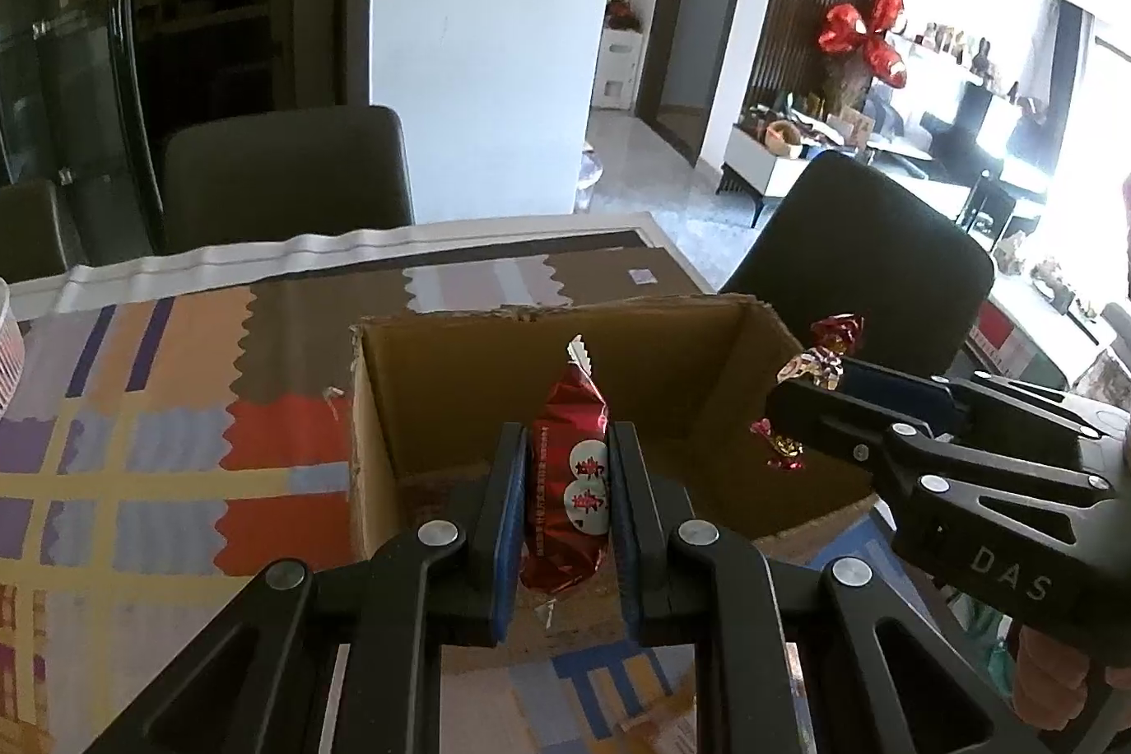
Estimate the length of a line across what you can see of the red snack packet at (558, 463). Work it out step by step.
Actual span ≈ 1.8 cm
Endpoints: (528, 462), (606, 467)
Span in the image = √((606 − 528)² + (467 − 462)²) = 78 px
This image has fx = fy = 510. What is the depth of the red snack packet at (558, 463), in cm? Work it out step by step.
Distance = focal length × actual span / span in the image = 510 × 1.8 / 78 = 11.8 cm
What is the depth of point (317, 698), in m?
0.06
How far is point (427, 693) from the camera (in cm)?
5.1
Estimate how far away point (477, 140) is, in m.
1.30
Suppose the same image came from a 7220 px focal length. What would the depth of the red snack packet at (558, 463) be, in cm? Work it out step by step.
Distance = focal length × actual span / span in the image = 7220 × 1.8 / 78 = 166.6 cm
